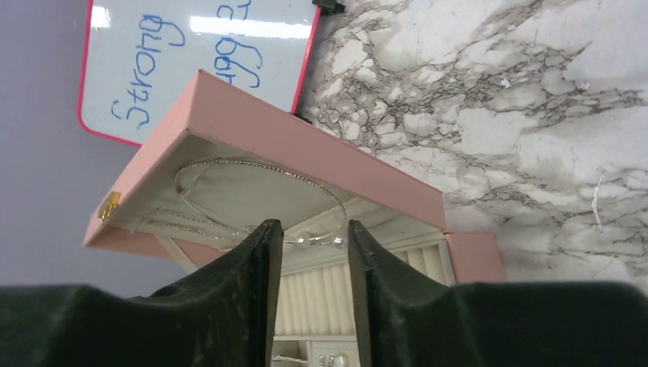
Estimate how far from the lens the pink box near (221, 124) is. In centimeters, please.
~12.4 cm
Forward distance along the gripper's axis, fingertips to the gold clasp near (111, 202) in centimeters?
~2.8 cm
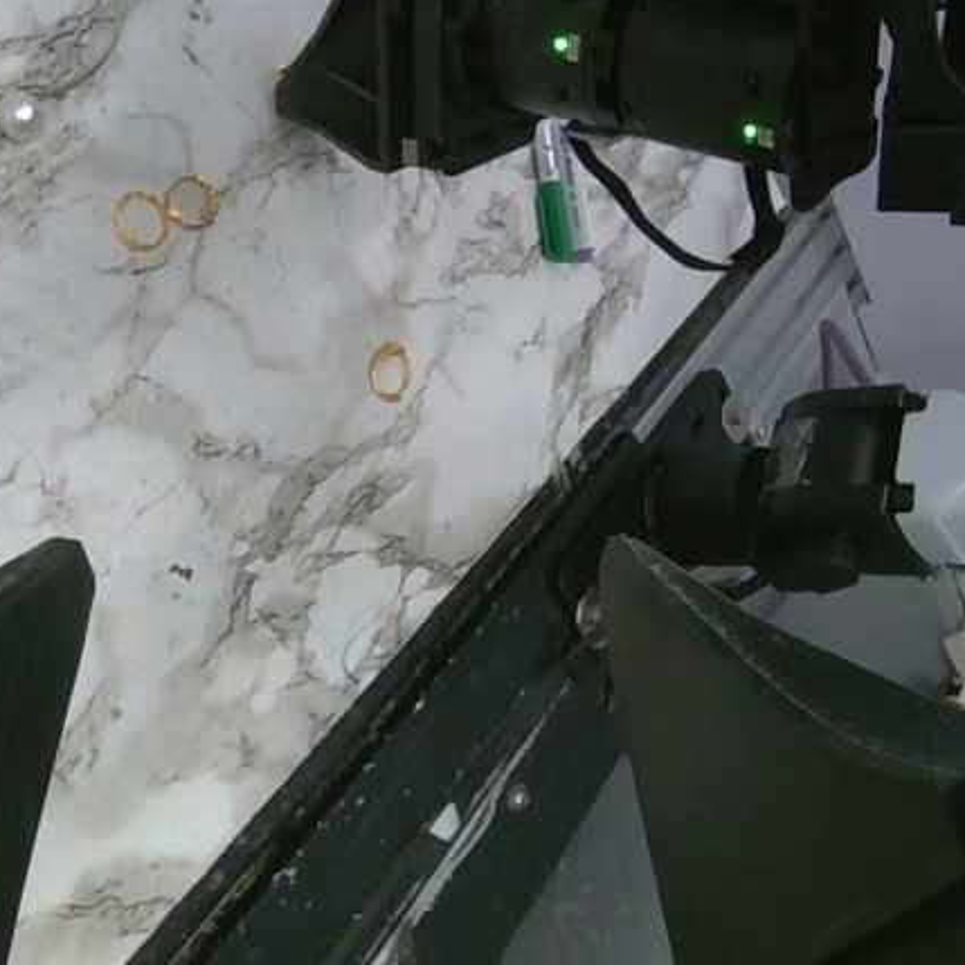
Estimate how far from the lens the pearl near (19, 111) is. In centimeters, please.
~31.4 cm
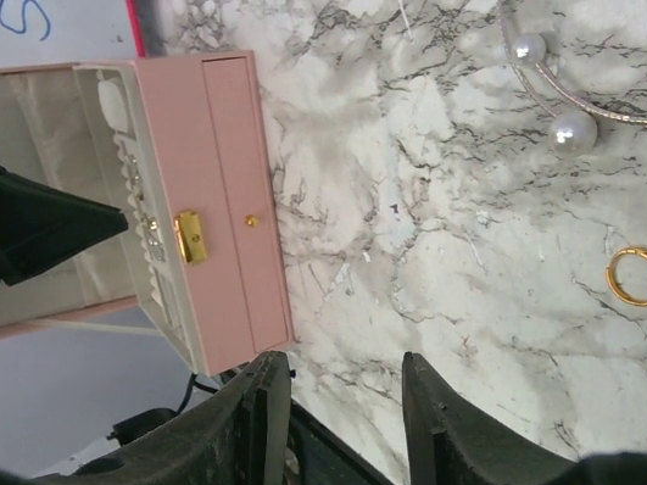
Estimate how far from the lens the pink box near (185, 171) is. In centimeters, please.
~34.9 cm
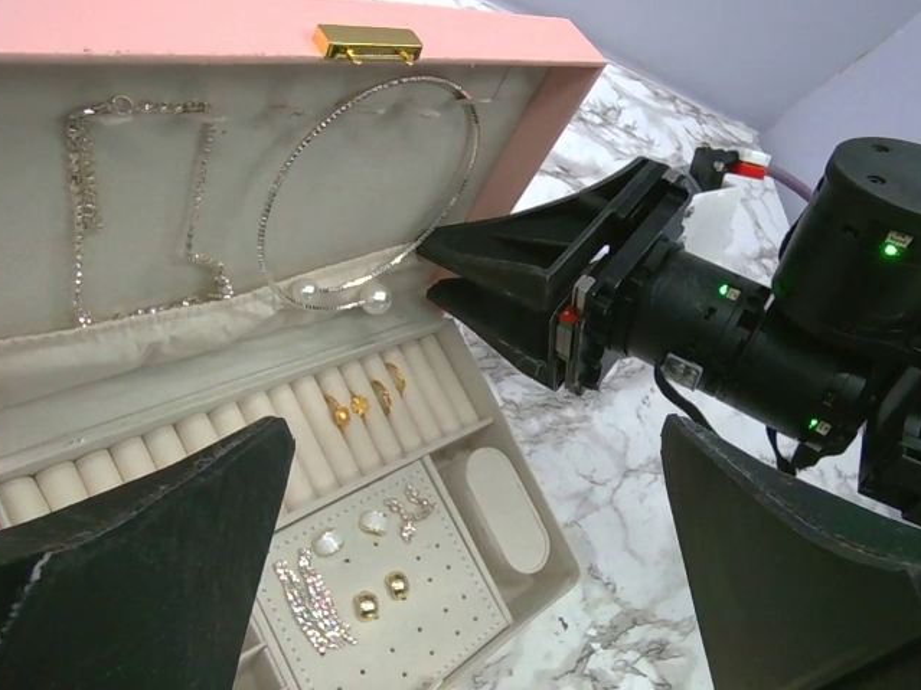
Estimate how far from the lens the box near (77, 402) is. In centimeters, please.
~24.6 cm
